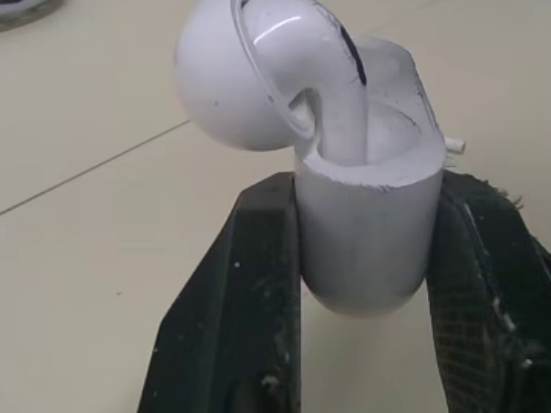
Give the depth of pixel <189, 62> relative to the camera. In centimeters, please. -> 7.0 cm, roughly.
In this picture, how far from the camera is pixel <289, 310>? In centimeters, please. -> I'd estimate 6.5 cm.
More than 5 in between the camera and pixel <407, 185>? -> no
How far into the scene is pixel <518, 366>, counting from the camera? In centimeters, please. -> 6.0 cm.
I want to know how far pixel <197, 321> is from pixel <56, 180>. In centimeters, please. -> Estimated: 19.1 cm.
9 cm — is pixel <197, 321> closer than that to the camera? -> yes
